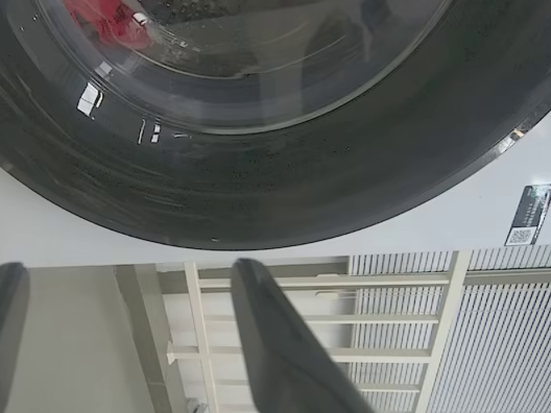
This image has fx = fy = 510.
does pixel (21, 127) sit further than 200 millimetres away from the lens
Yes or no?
Yes.
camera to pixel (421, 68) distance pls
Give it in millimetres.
383 millimetres.
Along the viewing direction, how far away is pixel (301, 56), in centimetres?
Approximately 40.2 centimetres.
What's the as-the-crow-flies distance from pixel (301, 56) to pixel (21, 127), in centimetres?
~21.9 centimetres
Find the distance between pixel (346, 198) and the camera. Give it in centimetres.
About 41.9 centimetres.
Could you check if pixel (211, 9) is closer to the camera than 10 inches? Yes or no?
No.
